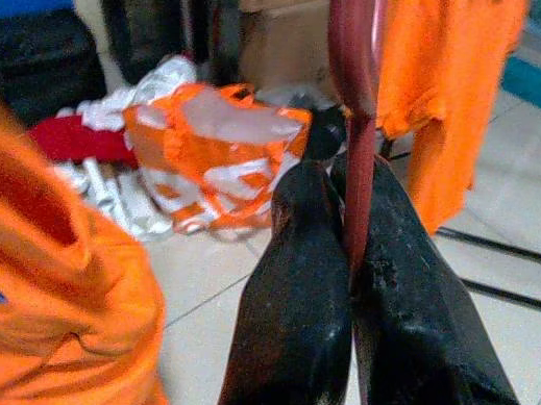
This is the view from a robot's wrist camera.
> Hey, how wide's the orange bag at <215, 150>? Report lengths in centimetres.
33.5 centimetres
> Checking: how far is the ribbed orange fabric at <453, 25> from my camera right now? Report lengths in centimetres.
56.0 centimetres
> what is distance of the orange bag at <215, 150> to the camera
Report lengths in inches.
31.3 inches
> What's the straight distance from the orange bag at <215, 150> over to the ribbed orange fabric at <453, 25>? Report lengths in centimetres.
46.6 centimetres
